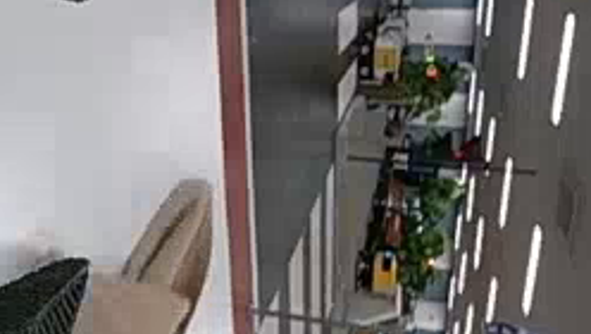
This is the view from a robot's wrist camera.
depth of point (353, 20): 7.56 m
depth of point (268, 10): 3.45 m
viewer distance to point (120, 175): 0.41 m
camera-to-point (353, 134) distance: 7.55 m
